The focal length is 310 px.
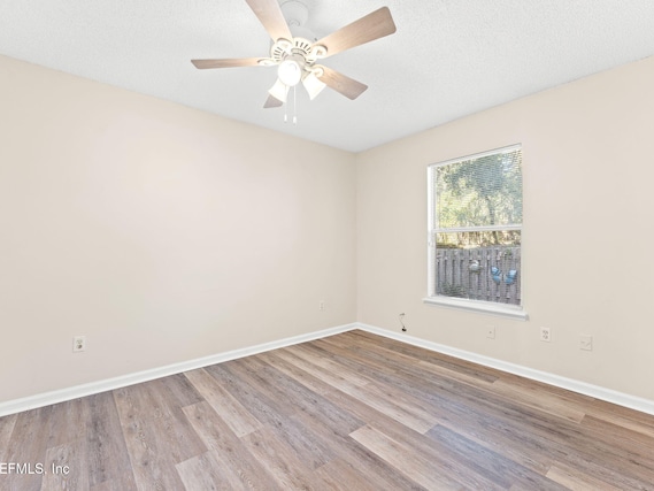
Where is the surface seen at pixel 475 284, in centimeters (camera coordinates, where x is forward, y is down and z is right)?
(328, 41, 153)

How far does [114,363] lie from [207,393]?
0.82m

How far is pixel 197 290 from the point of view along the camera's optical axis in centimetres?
286

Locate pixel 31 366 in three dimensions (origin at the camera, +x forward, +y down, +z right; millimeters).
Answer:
(2065, 858, -2102)

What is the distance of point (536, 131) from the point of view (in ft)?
9.01

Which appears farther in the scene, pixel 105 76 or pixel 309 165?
pixel 309 165

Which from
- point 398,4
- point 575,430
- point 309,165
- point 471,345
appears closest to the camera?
point 398,4

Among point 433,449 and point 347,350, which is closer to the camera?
point 433,449

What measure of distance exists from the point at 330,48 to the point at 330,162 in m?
2.43

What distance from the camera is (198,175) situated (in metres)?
2.88

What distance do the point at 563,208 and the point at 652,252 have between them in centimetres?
60

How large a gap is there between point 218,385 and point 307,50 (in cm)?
250

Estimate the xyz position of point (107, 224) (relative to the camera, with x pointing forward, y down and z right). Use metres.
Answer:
(2.38, -0.17, -1.78)

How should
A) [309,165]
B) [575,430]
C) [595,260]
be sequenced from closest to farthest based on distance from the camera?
[575,430] < [595,260] < [309,165]

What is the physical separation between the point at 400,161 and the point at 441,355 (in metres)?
2.25

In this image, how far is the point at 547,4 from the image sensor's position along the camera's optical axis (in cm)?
173

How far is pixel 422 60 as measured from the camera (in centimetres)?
220

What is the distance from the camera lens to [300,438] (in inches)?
72.7

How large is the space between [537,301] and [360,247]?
2.11 metres

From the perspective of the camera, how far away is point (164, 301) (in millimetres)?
2673

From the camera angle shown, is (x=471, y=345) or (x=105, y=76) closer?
(x=105, y=76)

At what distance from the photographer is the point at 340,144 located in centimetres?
397

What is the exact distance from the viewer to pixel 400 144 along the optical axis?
3793mm
